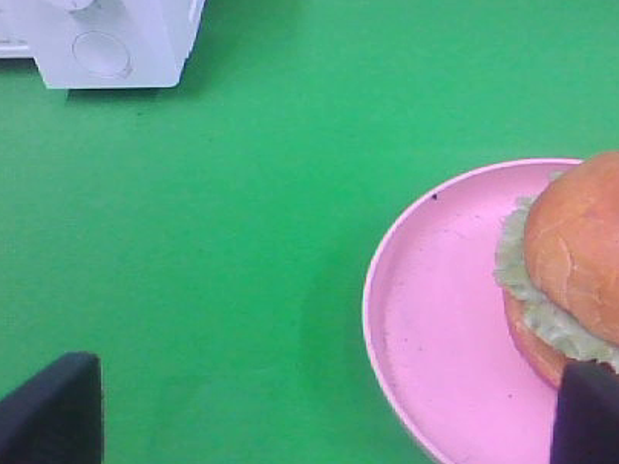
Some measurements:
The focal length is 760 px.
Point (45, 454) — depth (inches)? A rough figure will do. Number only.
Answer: 4
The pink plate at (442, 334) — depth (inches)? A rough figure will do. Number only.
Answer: 15
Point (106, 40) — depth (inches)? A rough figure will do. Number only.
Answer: 19
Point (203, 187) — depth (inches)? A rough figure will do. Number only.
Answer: 18
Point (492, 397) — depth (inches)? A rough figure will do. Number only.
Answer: 14
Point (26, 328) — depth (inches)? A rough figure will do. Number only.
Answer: 16
